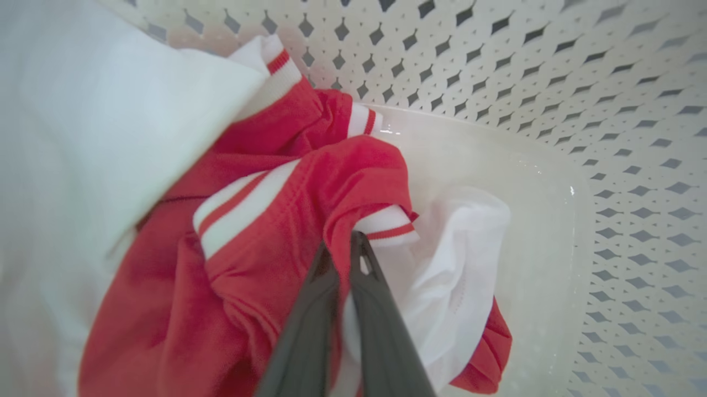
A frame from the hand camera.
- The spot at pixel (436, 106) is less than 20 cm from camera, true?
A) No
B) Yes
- B) Yes
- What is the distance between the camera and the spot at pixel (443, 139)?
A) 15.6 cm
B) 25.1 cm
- A) 15.6 cm
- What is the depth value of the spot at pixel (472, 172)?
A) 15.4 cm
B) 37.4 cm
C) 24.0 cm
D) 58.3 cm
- A) 15.4 cm
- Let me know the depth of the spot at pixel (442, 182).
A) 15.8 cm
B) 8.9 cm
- A) 15.8 cm
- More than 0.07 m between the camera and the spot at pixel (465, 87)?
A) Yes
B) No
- A) Yes
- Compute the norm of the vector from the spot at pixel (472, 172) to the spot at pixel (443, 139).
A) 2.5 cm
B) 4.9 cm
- A) 2.5 cm
